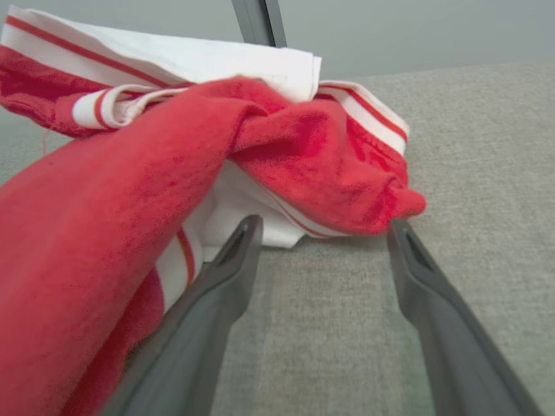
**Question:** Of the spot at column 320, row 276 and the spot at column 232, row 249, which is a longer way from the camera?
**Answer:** The spot at column 320, row 276 is the more distant one.

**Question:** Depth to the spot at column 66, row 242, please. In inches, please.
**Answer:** 3.5 inches from the camera.

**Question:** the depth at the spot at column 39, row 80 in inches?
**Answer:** It's roughly 5.6 inches from the lens.

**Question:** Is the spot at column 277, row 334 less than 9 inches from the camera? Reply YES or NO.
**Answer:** YES

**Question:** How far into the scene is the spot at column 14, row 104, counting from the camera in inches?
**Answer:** Approximately 5.4 inches.

